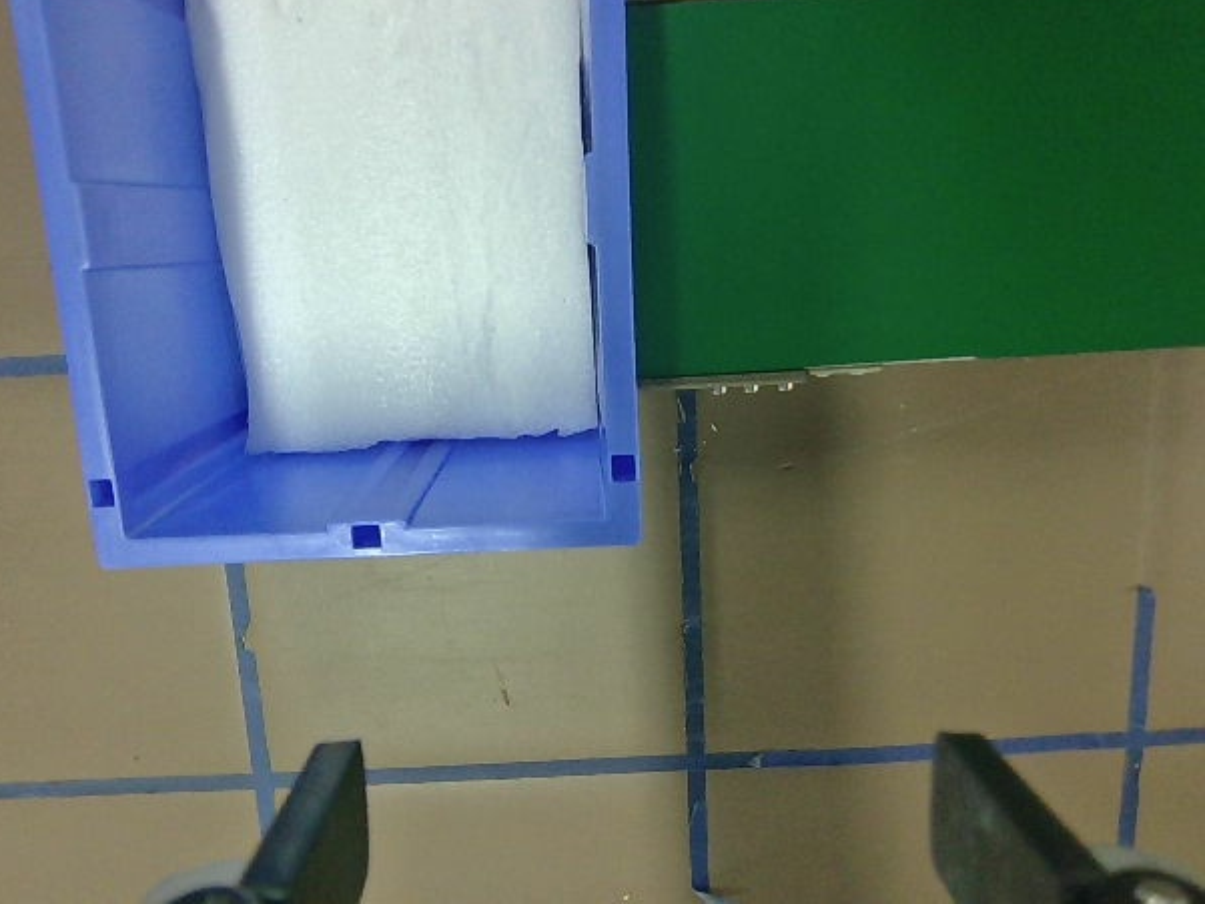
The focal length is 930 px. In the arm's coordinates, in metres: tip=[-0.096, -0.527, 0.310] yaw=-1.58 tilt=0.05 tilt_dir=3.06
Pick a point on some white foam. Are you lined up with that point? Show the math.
White foam: pixel (391, 111)
Spot straight below the gripper: (608, 503)
Gap right in the image ≈ -0.089 m
Gap up in the image ≈ 0.155 m
Image right, in the arm's axes = (cos(yaw), sin(yaw)) = (cos(-1.58), sin(-1.58)) = (-0.009, -1.000)
Image up, in the arm's axes = (-sin(yaw), cos(yaw)) = (1.000, -0.009)
Move = gap right · image right + gap up · image up = -0.089 · (-0.009, -1.000) + 0.155 · (1.000, -0.009) = (0.156, 0.088) m
Goal = tip + move = (-0.096, -0.527) + (0.156, 0.088) = (0.060, -0.439) m
Length of the move = √(0.156² + 0.088²) = 0.179 m
Lined up (within 0.02 m)? 0.179 ≥ 0.02, so no
